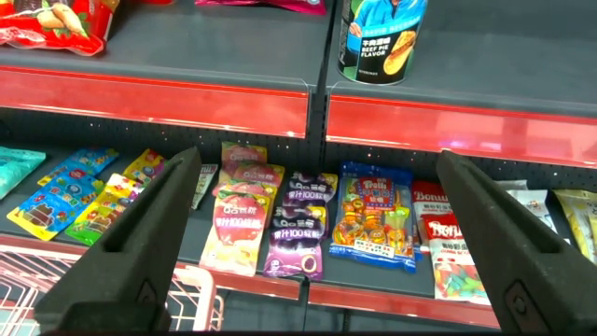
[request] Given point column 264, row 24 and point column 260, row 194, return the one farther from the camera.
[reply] point column 260, row 194
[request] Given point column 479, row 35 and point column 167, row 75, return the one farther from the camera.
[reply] point column 479, row 35
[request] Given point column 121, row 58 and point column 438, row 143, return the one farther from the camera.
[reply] point column 121, row 58
